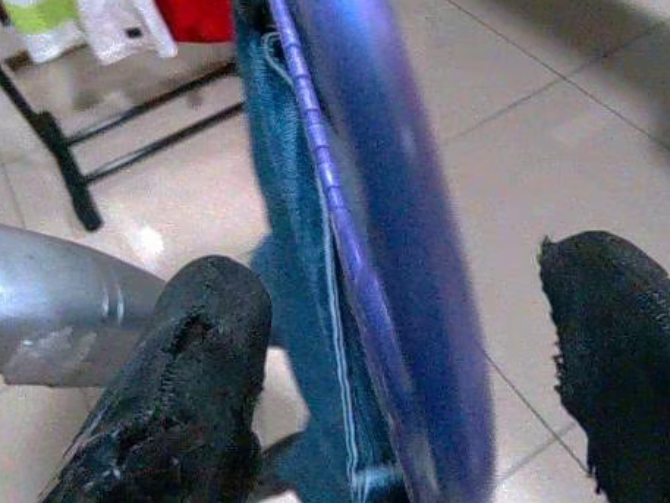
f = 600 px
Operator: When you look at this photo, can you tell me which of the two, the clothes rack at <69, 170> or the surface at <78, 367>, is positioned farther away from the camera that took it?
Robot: the clothes rack at <69, 170>
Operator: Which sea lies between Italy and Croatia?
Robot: The Adriatic Sea
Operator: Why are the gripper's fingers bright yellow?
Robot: They aren't yellow; the gripper's fingers are black.
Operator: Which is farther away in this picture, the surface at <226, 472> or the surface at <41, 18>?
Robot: the surface at <41, 18>
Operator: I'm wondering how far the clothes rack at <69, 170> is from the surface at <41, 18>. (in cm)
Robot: 28.6 centimeters
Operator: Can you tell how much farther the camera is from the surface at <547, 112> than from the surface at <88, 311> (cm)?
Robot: 71.7 centimeters
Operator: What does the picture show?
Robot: Two black gripper fingers are on either side of blue denim fabric and a shiny purple-blue item, above a tiled floor with a black metal frame and some clothes in the background.
